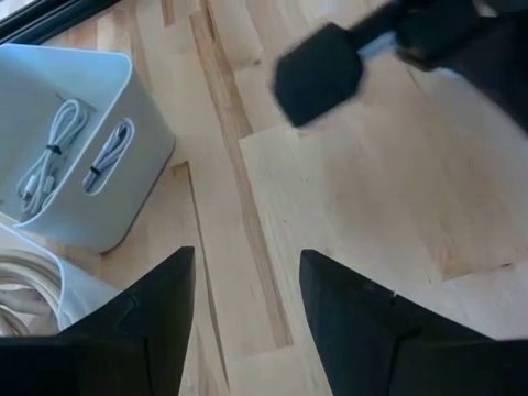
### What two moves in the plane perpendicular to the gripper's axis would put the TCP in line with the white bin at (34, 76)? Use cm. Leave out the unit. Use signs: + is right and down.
(-18.8, -5.2)

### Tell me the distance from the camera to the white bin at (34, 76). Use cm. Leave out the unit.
34.5

